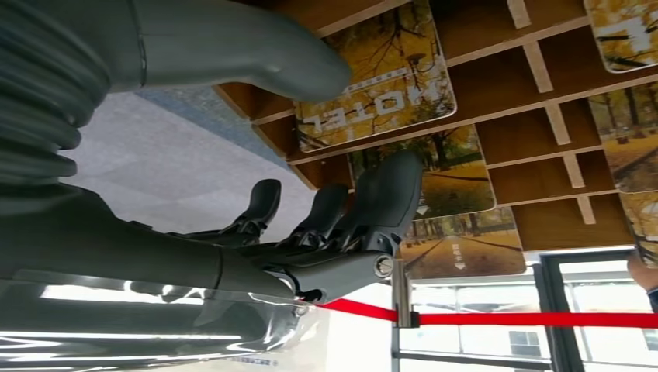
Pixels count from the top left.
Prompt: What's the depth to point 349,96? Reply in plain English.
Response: Along the camera's viewing axis, point 349,96 is 144mm out.

